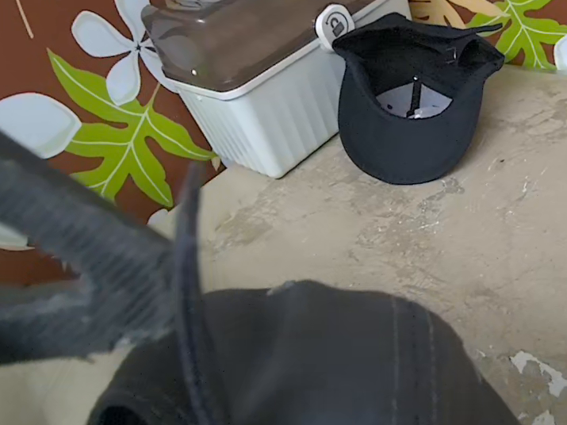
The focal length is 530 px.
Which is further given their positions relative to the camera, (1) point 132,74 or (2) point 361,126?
(1) point 132,74

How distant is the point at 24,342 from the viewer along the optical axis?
0.107m

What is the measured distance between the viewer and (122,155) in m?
0.791

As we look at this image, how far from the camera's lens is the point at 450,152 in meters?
0.579

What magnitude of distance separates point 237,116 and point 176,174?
0.196 m

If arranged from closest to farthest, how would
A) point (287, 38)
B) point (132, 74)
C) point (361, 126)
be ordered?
1. point (361, 126)
2. point (287, 38)
3. point (132, 74)

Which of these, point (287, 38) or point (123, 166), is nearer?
point (287, 38)

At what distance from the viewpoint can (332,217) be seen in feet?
2.040

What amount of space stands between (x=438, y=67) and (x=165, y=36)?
345 mm

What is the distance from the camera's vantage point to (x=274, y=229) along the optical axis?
0.651 metres

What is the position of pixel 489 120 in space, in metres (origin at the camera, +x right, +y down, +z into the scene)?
(0.260, -0.108, 0.632)

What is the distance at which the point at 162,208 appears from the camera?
2.772ft

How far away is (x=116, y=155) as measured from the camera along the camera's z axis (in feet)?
2.586

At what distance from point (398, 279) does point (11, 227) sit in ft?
1.438

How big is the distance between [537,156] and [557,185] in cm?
5.7

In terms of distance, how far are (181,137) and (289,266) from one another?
32.1cm

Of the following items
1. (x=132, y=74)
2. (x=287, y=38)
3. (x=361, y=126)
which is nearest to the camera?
(x=361, y=126)

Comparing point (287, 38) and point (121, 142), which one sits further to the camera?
point (121, 142)

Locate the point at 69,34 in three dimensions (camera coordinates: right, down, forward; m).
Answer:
(-0.243, -0.201, 0.717)

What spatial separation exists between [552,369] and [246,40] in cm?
47.2

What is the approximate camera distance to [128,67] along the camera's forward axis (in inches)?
30.07

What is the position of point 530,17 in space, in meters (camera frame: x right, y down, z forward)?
(0.347, -0.259, 0.683)

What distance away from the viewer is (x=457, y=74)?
65.9 cm
